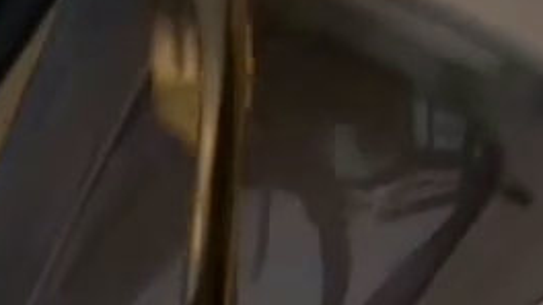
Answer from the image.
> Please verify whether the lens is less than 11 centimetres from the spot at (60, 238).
No.
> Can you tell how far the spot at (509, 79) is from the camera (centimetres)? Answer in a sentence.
The spot at (509, 79) sits about 22.7 centimetres away.
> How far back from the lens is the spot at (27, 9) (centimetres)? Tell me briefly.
Depth: 21.9 centimetres.
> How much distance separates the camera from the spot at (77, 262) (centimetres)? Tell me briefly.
Looks like 23.8 centimetres.
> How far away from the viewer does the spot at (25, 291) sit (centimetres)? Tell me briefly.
Roughly 23.9 centimetres from the viewpoint.
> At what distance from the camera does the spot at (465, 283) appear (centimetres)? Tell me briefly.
23.7 centimetres or so.
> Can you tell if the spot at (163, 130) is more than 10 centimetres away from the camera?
Yes.
